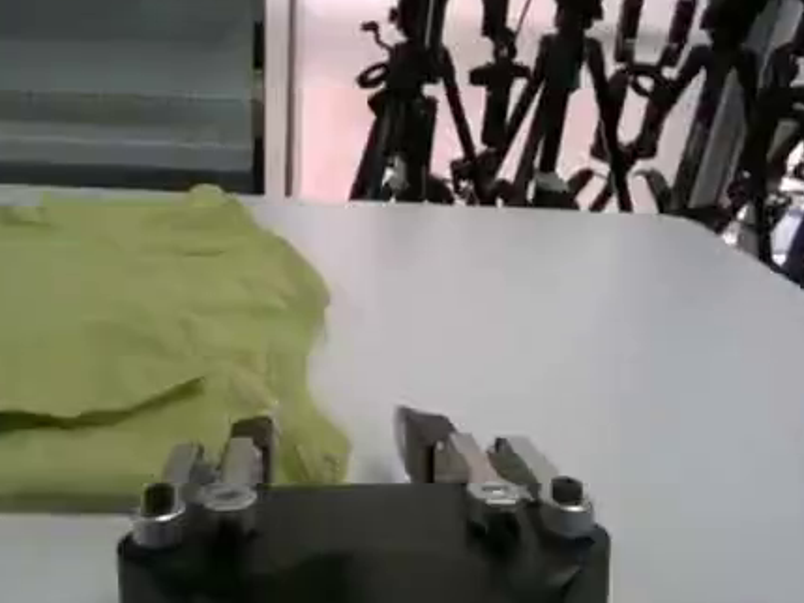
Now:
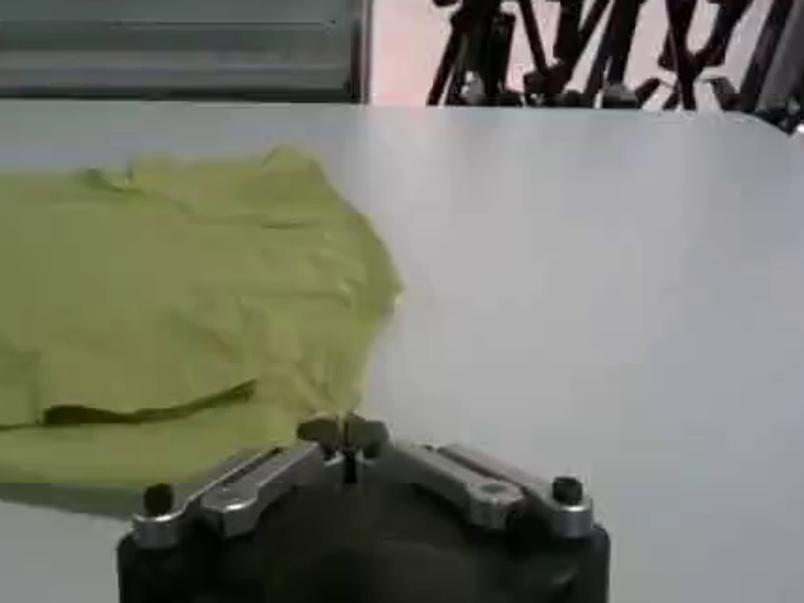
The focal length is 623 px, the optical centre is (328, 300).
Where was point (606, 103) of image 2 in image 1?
[538, 193]
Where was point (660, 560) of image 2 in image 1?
out of view
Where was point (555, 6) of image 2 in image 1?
[481, 91]
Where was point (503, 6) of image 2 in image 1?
[425, 90]
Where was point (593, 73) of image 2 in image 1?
[523, 162]
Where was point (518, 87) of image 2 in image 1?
[444, 173]
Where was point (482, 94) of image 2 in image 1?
[405, 180]
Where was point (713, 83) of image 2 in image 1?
[646, 176]
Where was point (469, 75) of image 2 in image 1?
[392, 159]
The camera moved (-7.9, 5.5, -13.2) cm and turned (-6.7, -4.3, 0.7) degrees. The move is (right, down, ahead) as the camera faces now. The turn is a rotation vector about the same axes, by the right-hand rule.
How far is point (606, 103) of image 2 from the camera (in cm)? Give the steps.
Match in image 1: (538, 193)
Lens distortion: small
With the camera's turn undone = (538, 193) rotated by (6.7, 4.3, -0.7) degrees = (597, 109)
Shift in x = 597 - 606 = -9 px, too small to triangulate
Depth: about 121.6 cm
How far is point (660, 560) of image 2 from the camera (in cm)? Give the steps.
Match in image 1: out of view, so can't triangulate
Depth: about 21.6 cm
